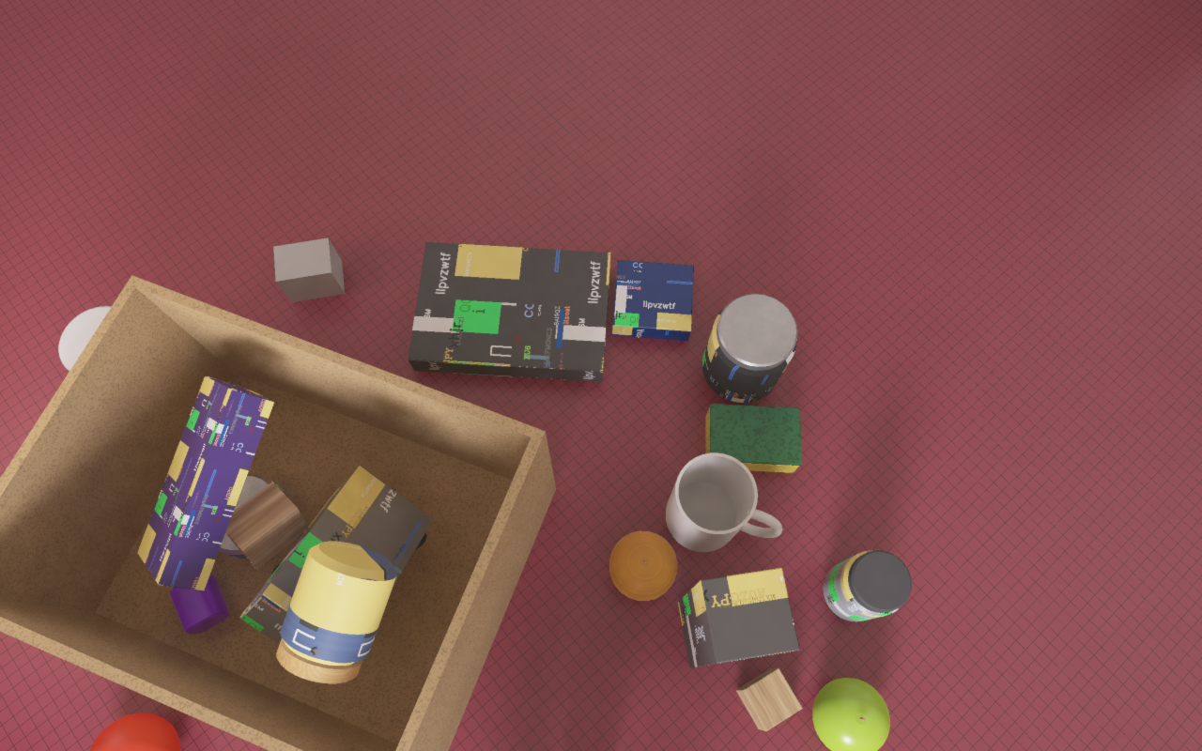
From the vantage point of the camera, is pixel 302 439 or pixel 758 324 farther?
pixel 302 439

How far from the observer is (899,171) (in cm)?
105.4

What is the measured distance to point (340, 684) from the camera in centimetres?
83.8

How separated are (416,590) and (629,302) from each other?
388 millimetres

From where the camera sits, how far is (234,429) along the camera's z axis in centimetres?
71.8

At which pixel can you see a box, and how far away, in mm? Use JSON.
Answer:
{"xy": [737, 618], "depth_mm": 674}

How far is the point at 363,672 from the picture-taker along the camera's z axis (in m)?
0.84

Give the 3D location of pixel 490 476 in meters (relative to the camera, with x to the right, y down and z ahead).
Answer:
(-0.120, 0.110, 0.912)

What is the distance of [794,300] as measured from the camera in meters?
0.99

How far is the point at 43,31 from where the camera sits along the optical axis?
111.9 cm

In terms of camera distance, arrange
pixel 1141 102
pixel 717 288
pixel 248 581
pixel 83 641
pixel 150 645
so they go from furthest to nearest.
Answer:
pixel 1141 102 → pixel 717 288 → pixel 248 581 → pixel 150 645 → pixel 83 641

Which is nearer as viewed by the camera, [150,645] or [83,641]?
[83,641]

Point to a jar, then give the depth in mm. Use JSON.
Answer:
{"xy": [749, 347], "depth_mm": 847}

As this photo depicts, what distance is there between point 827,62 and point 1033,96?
0.883 feet

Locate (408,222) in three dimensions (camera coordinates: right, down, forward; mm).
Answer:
(-234, -187, 1023)

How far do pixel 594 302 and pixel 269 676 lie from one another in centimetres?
51.5

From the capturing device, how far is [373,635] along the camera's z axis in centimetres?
67.7

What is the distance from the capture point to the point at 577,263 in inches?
38.08

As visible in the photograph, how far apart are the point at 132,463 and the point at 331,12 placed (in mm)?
658
